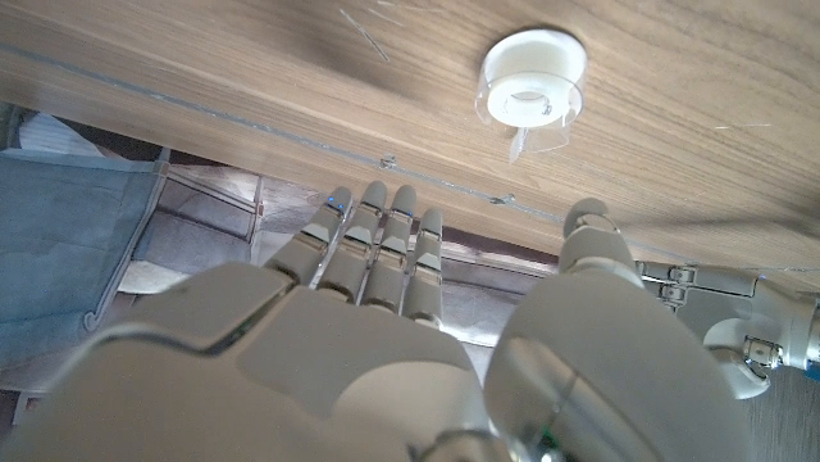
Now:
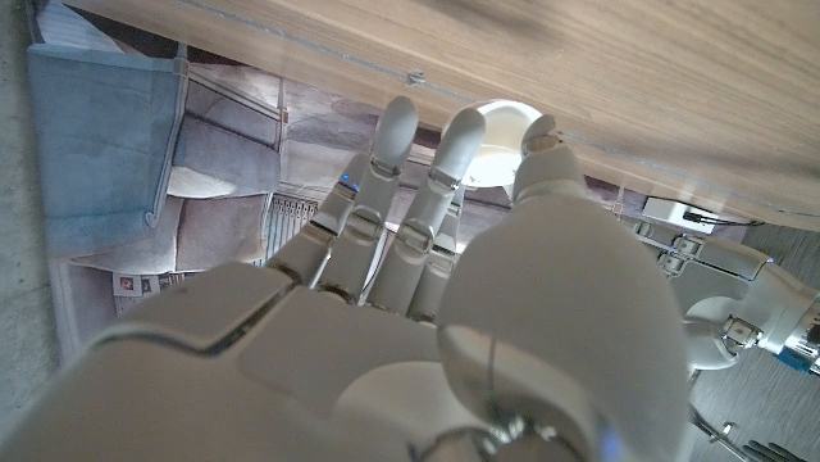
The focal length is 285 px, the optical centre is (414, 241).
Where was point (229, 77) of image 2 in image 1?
[209, 176]
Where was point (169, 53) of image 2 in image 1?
[151, 157]
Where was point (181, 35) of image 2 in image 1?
[166, 139]
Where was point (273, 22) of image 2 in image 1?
[262, 118]
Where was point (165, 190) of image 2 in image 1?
[117, 287]
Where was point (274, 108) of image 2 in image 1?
[250, 202]
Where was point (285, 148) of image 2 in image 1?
[257, 238]
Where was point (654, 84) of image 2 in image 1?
[583, 148]
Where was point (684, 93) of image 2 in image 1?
[608, 154]
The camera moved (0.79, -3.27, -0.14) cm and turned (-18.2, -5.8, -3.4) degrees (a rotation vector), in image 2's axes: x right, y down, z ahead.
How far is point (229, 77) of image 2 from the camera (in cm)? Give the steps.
Match in image 1: (209, 176)
Lens distortion: small, but non-square pixels can throw off triangulation
Estimated depth ~ 52.0 cm
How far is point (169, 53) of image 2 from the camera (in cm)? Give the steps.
Match in image 1: (151, 157)
Lens distortion: small, but non-square pixels can throw off triangulation
Estimated depth ~ 50.5 cm
